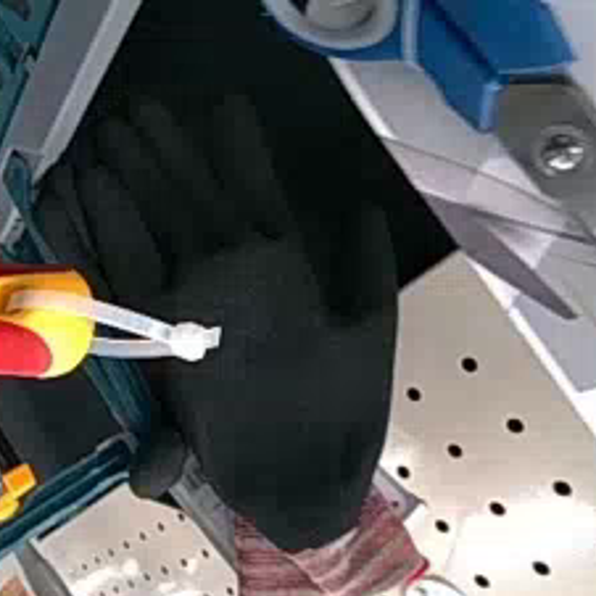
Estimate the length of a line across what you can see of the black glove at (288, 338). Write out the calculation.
Real span ≈ 17.9 cm
Edge pixels: (132, 106), (376, 469)
Span in pixels = √((376 - 132)² + (469 - 106)²) = 437 px
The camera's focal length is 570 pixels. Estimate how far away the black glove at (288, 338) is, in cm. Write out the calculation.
Distance from the camera = focal length · real span / span in pixels = 570 · 17.9 / 437 = 23.3 cm
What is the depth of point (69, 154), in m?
0.232
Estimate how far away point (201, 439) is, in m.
0.233
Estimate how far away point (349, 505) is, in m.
0.225
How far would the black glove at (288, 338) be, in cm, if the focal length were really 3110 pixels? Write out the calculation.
Distance from the camera = focal length · real span / span in pixels = 3110 · 17.9 / 437 = 127.4 cm
